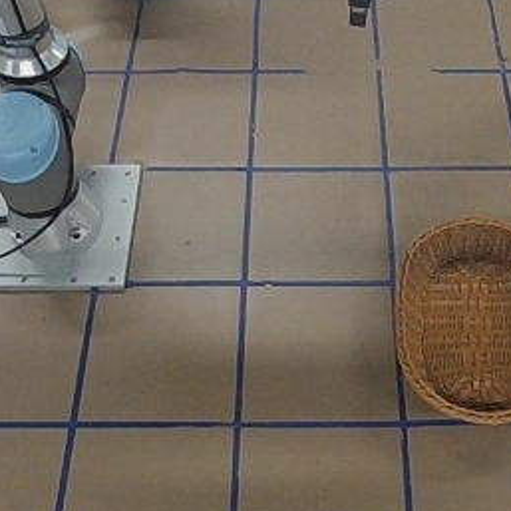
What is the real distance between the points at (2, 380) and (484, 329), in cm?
72.8
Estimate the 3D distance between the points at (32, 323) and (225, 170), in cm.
42.1
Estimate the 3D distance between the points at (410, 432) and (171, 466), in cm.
34.3
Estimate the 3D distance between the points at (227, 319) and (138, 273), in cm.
17.4
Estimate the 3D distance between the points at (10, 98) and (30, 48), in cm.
7.5
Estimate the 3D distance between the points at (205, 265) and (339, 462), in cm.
39.3
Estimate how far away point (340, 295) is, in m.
1.172
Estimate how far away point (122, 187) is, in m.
1.261
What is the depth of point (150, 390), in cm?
109.0
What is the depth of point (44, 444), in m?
1.050
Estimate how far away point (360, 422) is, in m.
1.062
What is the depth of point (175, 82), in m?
1.401
